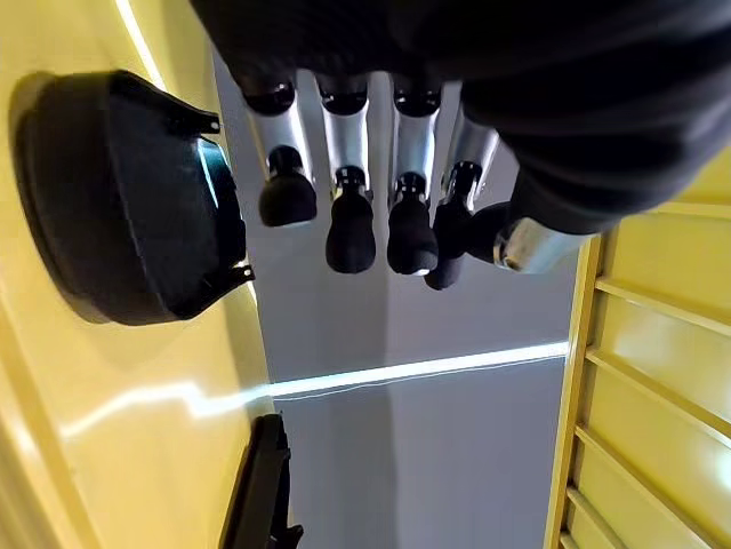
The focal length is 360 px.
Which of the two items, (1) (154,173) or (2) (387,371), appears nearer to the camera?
(1) (154,173)

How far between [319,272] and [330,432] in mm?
424

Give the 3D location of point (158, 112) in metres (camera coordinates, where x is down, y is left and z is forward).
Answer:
(-0.082, 0.098, 0.163)

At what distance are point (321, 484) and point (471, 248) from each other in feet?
3.28

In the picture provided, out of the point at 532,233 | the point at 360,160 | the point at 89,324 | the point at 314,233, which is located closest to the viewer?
the point at 532,233

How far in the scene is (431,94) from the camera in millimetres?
124

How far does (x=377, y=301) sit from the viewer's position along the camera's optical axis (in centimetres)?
88.8

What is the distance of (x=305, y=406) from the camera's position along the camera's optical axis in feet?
2.98

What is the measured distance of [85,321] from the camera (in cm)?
17.8

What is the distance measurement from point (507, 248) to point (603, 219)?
0.100 feet

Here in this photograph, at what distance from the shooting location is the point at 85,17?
0.20 m

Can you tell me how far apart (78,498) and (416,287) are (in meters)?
0.80

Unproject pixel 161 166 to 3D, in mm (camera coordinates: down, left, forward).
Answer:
(-67, 111, 188)

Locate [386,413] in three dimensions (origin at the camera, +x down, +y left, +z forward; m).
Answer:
(0.321, -0.033, 0.961)

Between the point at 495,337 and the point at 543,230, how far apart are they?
3.207 feet

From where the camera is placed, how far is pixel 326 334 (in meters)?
0.87

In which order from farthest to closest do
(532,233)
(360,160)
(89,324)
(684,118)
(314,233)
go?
(314,233) > (89,324) > (360,160) > (532,233) > (684,118)

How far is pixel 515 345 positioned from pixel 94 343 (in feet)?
3.31

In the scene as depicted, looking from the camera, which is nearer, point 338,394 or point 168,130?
point 168,130

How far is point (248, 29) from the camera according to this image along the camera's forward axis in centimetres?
6.1

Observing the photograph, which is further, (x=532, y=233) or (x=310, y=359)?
(x=310, y=359)

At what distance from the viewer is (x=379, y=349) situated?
918mm

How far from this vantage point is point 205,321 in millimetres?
369
